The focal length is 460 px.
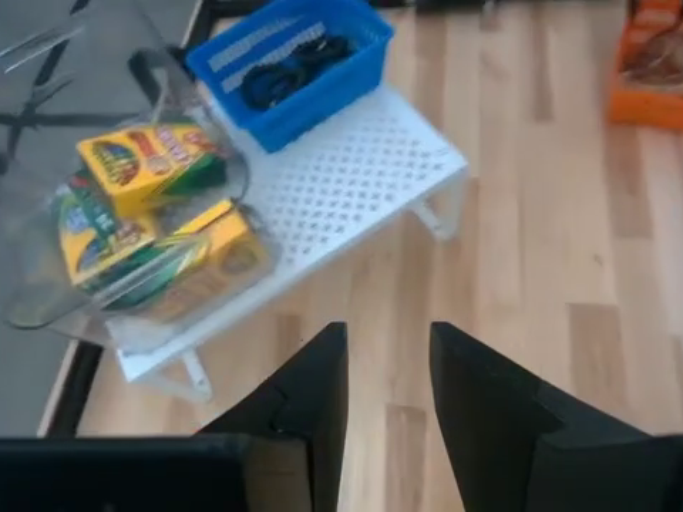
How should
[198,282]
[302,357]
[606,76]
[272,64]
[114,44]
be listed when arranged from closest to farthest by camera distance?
[302,357] < [198,282] < [114,44] < [272,64] < [606,76]

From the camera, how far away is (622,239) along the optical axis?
47.1 centimetres

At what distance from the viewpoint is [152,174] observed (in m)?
0.364

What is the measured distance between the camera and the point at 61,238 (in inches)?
14.99

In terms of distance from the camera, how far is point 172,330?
1.148ft

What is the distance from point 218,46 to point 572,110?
41.4 centimetres

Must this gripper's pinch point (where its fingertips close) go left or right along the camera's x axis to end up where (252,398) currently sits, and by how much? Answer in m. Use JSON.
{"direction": "left", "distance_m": 0.026}

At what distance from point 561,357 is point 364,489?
0.728ft

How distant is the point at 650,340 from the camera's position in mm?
425

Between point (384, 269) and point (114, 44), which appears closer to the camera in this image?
point (114, 44)

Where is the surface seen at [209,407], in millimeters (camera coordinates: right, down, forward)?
(-135, 156, 473)

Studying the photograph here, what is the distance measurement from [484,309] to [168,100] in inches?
14.54

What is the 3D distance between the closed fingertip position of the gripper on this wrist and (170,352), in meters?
0.290

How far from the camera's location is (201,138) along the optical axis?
39.6 centimetres

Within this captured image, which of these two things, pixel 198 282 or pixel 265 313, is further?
pixel 265 313

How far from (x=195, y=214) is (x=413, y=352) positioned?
9.66 inches

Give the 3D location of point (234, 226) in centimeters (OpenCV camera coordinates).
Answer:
(-6.9, -1.9, 30.0)

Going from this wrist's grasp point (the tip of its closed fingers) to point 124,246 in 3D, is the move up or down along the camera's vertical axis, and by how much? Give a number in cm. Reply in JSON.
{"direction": "up", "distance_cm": 2.7}

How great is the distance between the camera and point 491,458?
70mm

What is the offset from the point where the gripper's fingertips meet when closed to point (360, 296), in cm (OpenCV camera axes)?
(0.8, 2.4, 38.7)

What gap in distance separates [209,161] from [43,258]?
14.5 cm

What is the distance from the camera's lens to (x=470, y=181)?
1.748 feet

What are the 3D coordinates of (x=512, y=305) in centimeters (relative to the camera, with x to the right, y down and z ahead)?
(17.4, 5.0, 46.2)

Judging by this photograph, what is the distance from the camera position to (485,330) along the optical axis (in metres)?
0.456

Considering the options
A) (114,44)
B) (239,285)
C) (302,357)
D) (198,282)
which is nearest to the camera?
(302,357)

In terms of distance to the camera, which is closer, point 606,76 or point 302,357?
point 302,357

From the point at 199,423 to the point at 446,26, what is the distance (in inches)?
23.64
